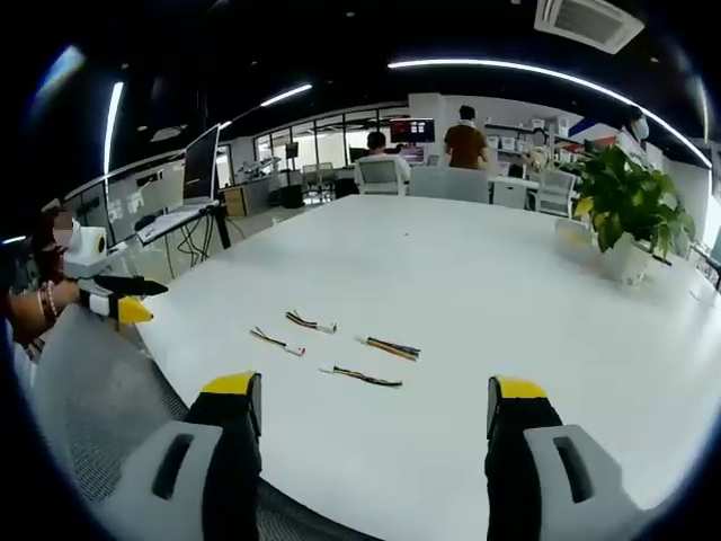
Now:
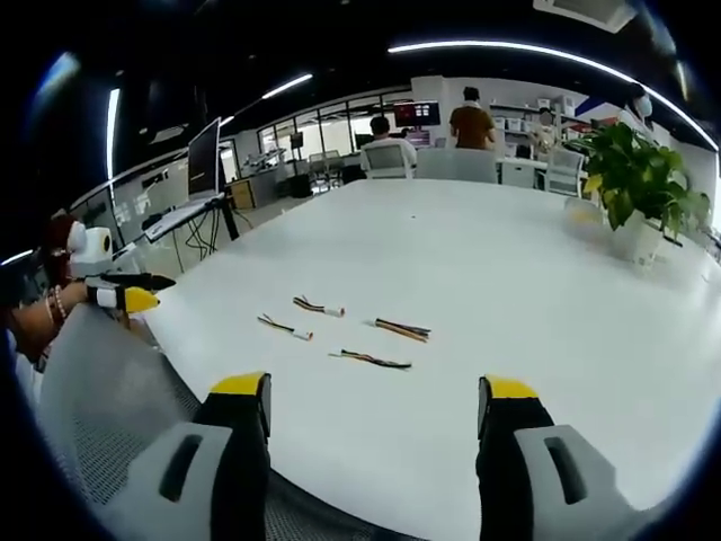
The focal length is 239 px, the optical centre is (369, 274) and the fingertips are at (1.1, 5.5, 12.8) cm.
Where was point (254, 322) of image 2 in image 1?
[246, 335]
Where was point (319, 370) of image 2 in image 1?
[311, 385]
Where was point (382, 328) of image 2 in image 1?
[373, 346]
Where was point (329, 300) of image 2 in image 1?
[321, 316]
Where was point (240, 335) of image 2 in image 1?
[231, 346]
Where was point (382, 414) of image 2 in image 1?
[374, 430]
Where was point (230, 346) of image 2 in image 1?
[221, 357]
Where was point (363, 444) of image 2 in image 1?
[356, 459]
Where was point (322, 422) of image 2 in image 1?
[315, 436]
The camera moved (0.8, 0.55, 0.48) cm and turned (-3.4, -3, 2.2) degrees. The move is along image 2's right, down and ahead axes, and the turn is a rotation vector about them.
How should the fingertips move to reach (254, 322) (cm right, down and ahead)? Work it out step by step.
In image 1: (246, 335)
Lens distortion: too large to triangulate
Depth by eye ~ 31.6 cm
Right of the camera ~ -16.9 cm
Down from the camera ~ 7.2 cm
From the fingertips = (right, down, depth) - fingertips = (-16.9, 7.2, 31.6) - (1.1, 5.5, 12.8) = (-18.0, 1.7, 18.8) cm
Would the fingertips close on that exact spot? no
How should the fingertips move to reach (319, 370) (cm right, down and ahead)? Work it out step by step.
In image 1: (311, 385)
Lens distortion: too large to triangulate
Depth by eye ~ 23.9 cm
Right of the camera ~ -5.4 cm
Down from the camera ~ 10.4 cm
From the fingertips = (right, down, depth) - fingertips = (-5.4, 10.4, 23.9) - (1.1, 5.5, 12.8) = (-6.5, 4.9, 11.1) cm
Would the fingertips close on that exact spot? no
